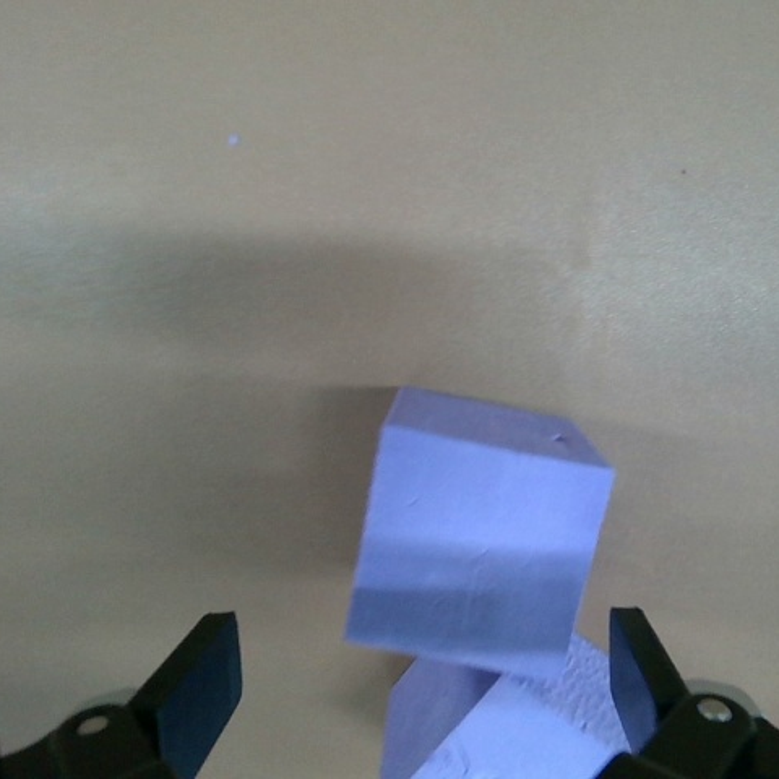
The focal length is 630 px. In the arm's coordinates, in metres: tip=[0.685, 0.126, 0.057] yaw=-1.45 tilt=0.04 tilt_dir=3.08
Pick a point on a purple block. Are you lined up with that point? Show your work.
Purple block: at (489, 495)
Going straight down, the gripper lands at: (426, 613)
Offset right in the image ~ 0.017 m
Offset up in the image ~ 0.033 m
Image right, in the arm's axes = (cos(yaw), sin(yaw)) = (cos(-1.45), sin(-1.45)) = (0.121, -0.993)
Image up, in the arm's axes = (-sin(yaw), cos(yaw)) = (0.993, 0.121)
Move = offset right * image right + offset up * image up = 0.017 * (0.121, -0.993) + 0.033 * (0.993, 0.121) = (0.035, -0.013) m
Target = tip + move = (0.685, 0.126) + (0.035, -0.013) = (0.720, 0.113) m
Distance to move = sqrt(0.035**2 + (-0.013)**2) = 0.037 m
Lined up (within 0.02 m)? 0.037 >= 0.02, so no
